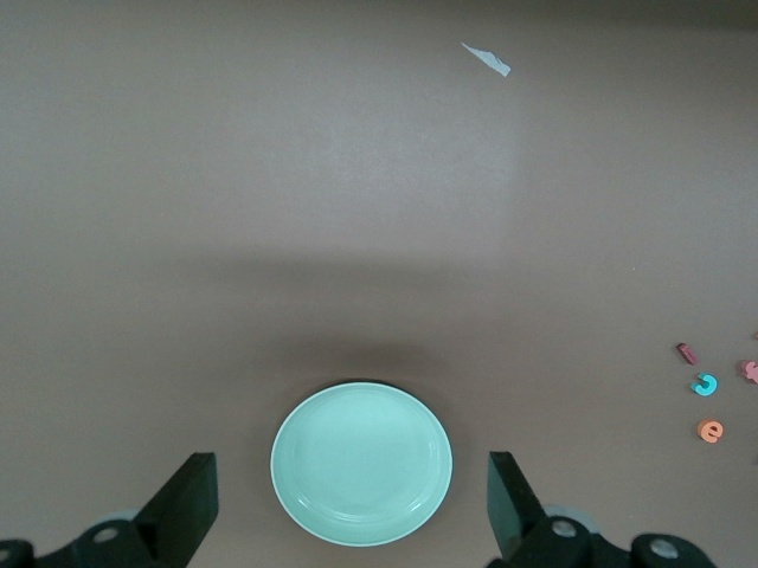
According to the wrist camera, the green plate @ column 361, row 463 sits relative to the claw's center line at 166mm down.
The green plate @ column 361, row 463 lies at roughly 520mm from the camera.
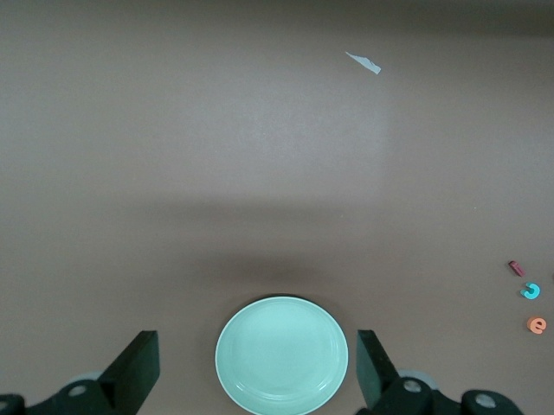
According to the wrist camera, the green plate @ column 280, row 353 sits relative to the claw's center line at 188mm down.
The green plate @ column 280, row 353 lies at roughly 517mm from the camera.
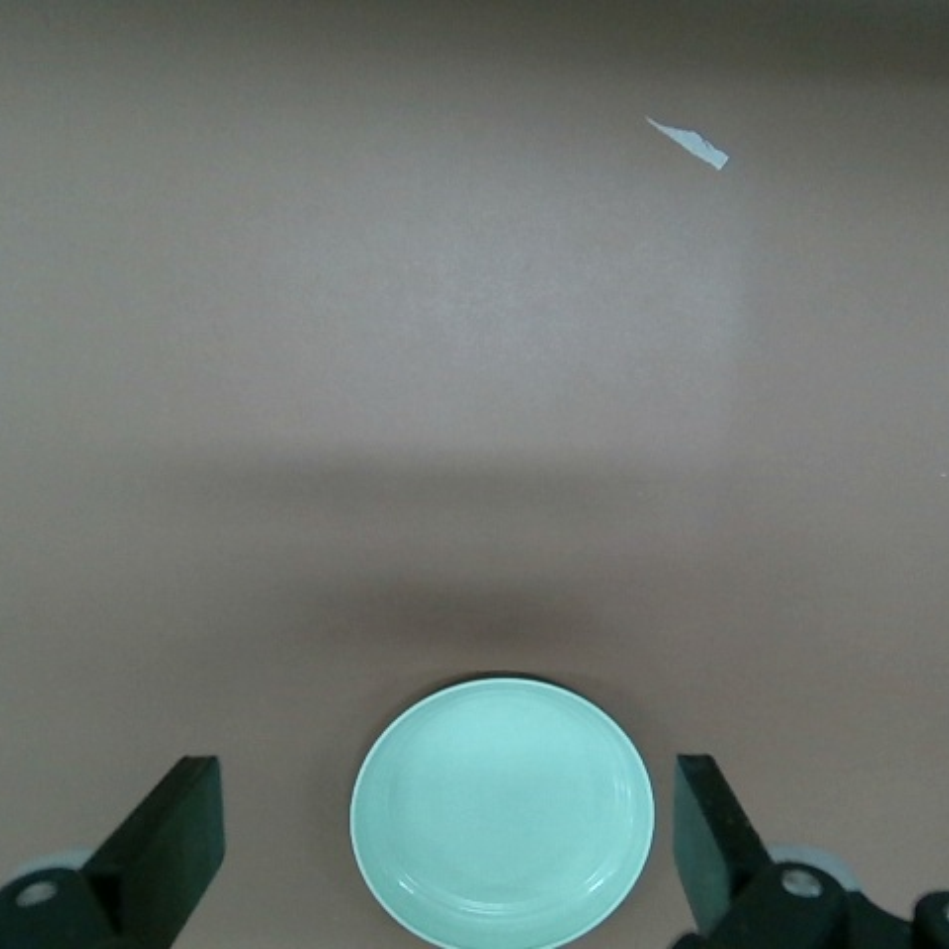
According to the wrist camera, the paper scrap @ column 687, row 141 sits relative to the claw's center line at 243mm up.
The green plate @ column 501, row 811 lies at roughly 517mm from the camera.
